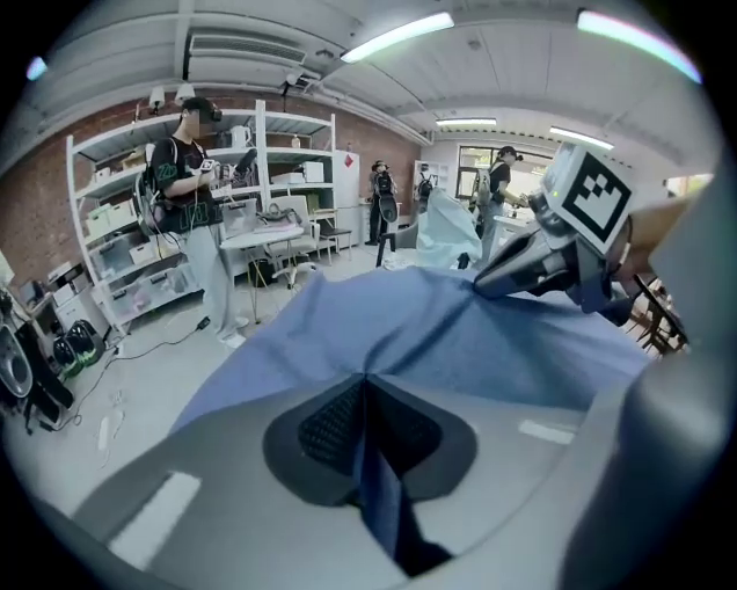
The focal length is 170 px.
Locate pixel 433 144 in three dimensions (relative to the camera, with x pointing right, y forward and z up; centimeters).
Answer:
(198.9, 415.0, 455.7)

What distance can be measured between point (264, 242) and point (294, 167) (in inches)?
88.40

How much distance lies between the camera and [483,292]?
187 millimetres

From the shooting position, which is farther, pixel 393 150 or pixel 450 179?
pixel 450 179

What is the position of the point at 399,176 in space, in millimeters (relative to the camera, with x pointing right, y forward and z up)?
(831, 4164, 3185)

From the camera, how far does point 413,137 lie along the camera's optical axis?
142.26 inches

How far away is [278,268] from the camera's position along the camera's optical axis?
204.1cm

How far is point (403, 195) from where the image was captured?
460.1cm

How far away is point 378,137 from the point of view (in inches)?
123.53

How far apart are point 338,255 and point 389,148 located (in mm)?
3239

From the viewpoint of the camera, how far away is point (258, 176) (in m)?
1.462

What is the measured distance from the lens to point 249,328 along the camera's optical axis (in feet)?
3.850

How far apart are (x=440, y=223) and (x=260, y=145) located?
6.412 ft

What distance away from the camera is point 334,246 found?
273.4cm

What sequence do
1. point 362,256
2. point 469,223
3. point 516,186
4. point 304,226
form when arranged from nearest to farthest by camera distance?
point 469,223, point 304,226, point 362,256, point 516,186

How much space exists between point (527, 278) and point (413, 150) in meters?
5.916

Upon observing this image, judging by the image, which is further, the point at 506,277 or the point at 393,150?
the point at 393,150

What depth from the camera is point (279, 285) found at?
1.756m

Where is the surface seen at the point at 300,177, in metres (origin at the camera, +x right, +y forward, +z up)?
(-0.827, 1.831, 1.433)

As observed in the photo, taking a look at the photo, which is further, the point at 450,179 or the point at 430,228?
the point at 450,179

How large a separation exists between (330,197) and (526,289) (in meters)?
2.665

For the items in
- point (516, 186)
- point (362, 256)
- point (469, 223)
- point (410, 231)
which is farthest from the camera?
point (516, 186)

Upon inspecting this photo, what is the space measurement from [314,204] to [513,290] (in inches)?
107.85
